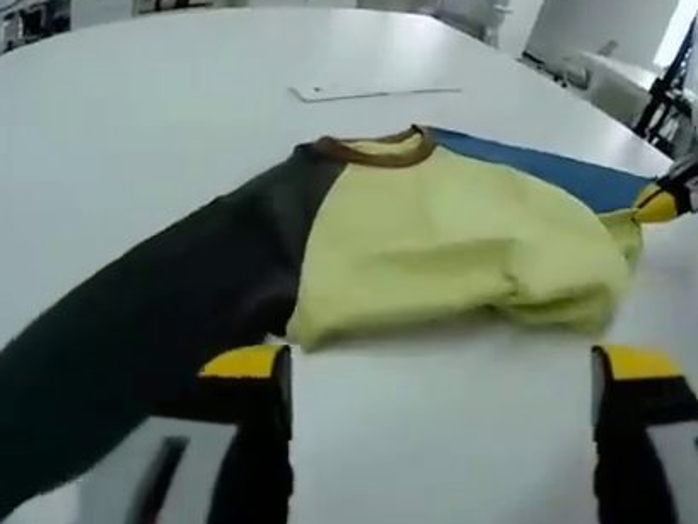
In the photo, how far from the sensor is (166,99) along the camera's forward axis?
390 mm

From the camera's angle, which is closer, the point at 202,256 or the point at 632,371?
the point at 632,371

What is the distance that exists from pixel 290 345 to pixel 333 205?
0.427 ft

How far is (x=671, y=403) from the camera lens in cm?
5.8

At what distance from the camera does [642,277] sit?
288mm

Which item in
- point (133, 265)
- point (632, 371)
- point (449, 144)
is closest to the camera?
point (632, 371)

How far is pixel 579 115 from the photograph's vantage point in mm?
606

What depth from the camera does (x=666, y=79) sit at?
0.618m

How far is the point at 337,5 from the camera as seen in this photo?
206.5 cm

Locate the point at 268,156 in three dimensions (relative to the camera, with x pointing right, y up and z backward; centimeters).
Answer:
(-8.3, 10.0, -34.1)

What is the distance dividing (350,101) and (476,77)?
1.141 ft

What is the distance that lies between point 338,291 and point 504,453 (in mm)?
146

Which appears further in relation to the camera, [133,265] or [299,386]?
[133,265]

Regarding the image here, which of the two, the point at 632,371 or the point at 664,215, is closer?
the point at 632,371

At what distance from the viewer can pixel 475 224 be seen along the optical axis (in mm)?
306

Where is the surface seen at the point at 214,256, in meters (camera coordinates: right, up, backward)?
(-0.098, 0.000, -0.247)

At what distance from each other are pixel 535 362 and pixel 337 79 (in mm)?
466

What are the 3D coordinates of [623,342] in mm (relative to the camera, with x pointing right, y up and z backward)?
(223, -80, -234)

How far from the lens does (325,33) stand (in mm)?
671

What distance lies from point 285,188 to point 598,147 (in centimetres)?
55.3

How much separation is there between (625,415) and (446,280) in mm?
183

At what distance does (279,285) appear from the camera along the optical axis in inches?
9.37

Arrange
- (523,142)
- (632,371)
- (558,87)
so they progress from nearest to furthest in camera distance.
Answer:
(632,371), (523,142), (558,87)
